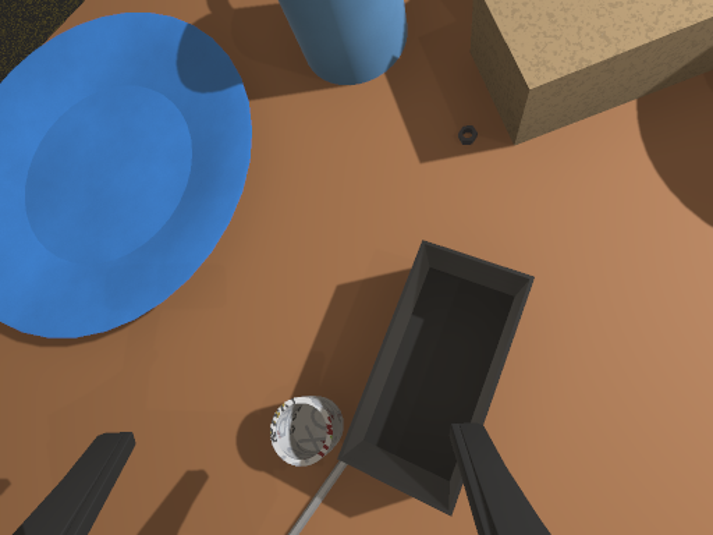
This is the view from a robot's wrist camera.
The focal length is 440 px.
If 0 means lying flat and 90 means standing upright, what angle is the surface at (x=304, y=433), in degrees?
0°
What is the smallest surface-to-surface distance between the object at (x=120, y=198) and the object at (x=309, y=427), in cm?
9.5 cm
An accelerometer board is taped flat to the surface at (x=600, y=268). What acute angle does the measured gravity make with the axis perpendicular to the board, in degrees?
0°
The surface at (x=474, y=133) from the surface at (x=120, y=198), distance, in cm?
23.7 cm
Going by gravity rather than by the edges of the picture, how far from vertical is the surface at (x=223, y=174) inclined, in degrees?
75°
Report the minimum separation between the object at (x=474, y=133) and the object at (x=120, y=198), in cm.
12.6 cm
